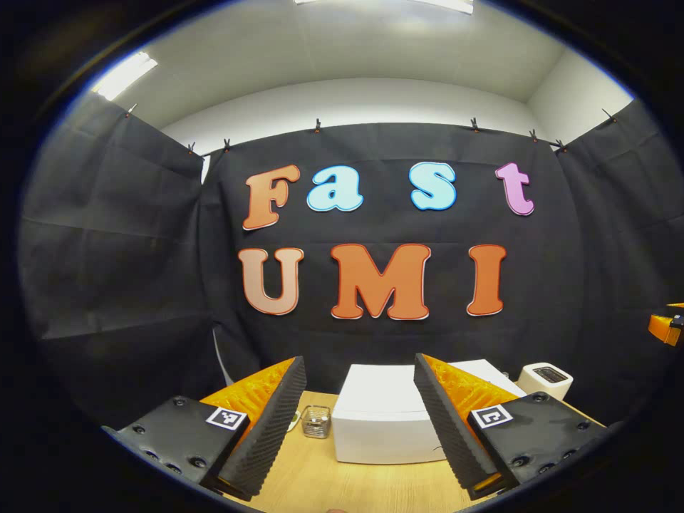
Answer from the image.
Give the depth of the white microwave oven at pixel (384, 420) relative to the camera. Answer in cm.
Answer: Around 31.8 cm.
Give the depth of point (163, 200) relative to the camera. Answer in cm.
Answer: Around 81.1 cm.
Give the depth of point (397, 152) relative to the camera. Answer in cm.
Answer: Around 87.3 cm.
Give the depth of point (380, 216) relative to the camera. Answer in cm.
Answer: Around 84.2 cm.
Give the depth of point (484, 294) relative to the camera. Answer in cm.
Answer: Around 72.5 cm.
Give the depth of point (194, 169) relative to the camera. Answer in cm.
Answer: Around 104.3 cm.
